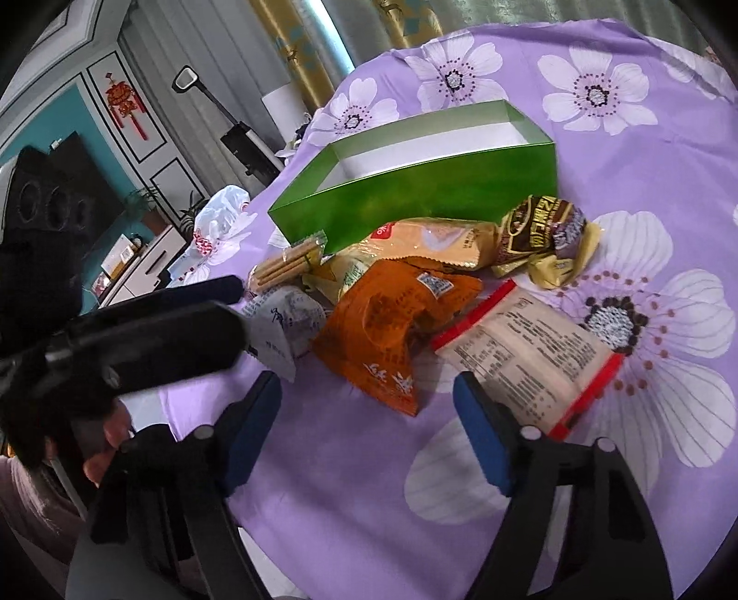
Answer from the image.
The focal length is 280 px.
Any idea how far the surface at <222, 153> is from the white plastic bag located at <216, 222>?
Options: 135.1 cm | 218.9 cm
135.1 cm
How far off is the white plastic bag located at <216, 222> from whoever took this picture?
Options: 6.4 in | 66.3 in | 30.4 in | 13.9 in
30.4 in
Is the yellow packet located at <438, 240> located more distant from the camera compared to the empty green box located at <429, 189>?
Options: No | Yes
No
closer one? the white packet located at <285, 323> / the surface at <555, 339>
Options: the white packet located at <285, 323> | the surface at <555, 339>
the surface at <555, 339>
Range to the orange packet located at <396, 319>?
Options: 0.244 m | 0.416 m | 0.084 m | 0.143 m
0.143 m
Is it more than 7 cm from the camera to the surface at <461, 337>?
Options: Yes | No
Yes
